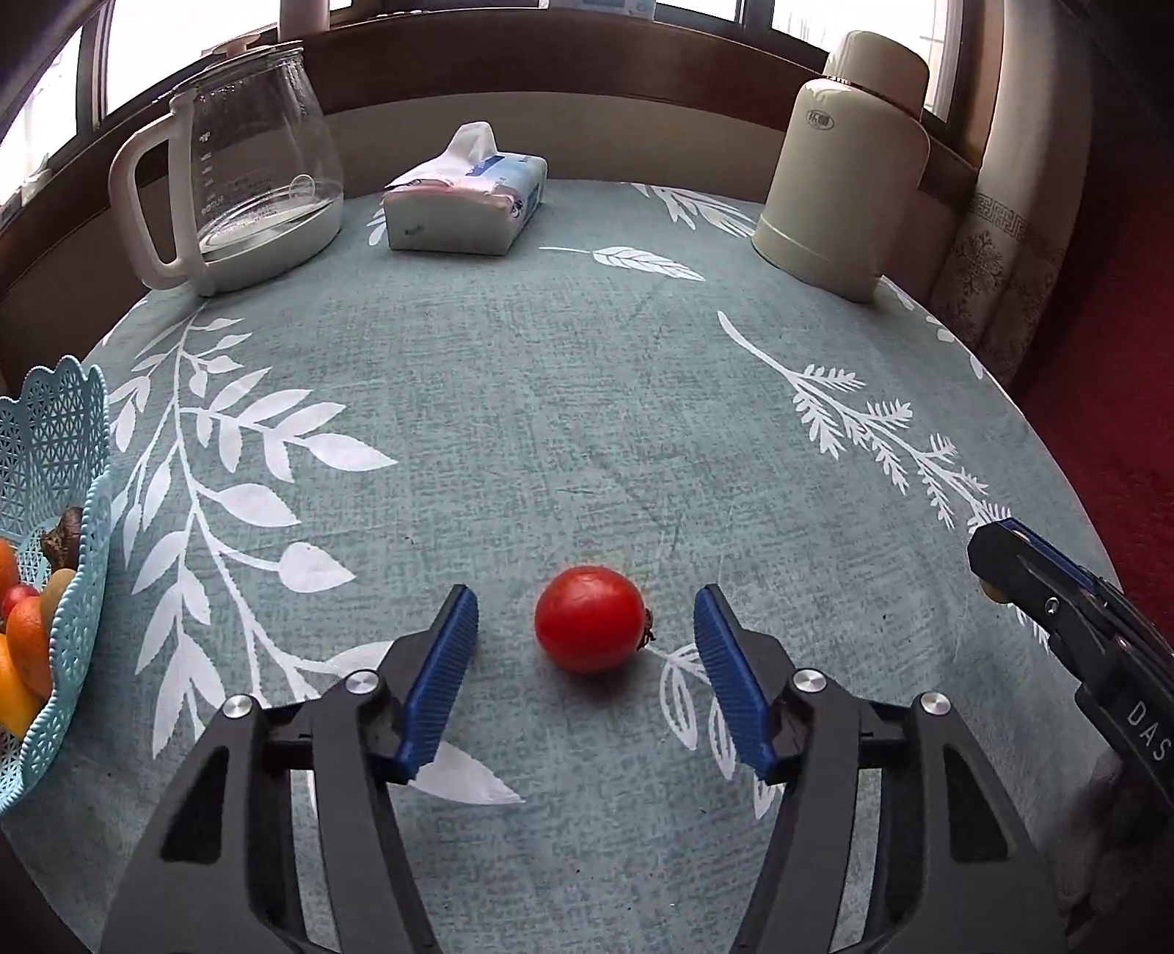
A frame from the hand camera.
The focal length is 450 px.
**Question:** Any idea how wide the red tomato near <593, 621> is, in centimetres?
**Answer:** ~2.9 centimetres

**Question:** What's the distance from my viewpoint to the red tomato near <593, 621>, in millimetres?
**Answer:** ~109 millimetres

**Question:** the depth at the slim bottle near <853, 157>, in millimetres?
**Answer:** ~229 millimetres

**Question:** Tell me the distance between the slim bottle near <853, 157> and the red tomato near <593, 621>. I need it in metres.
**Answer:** ~0.366 metres

